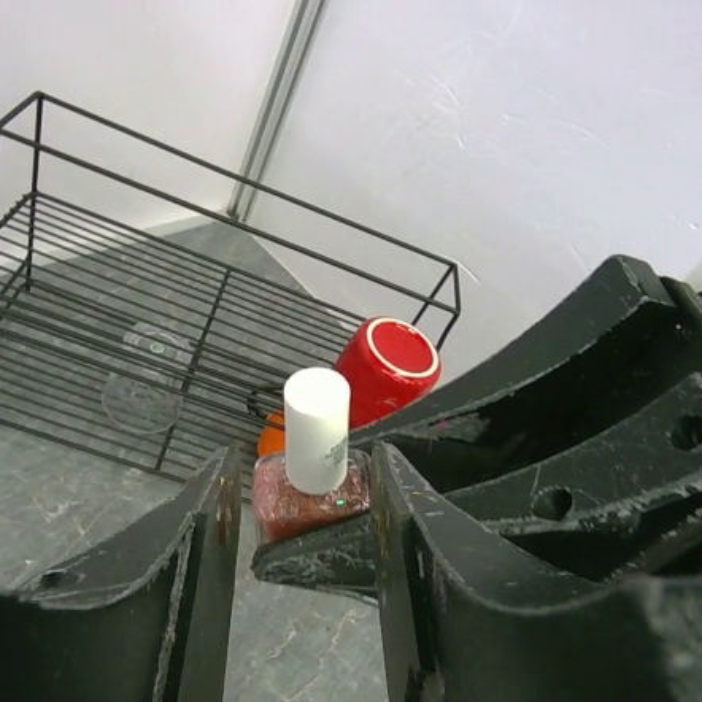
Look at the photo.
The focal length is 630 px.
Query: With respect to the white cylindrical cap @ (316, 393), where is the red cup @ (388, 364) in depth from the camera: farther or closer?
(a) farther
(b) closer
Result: (a)
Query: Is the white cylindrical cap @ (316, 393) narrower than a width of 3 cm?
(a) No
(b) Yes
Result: (b)
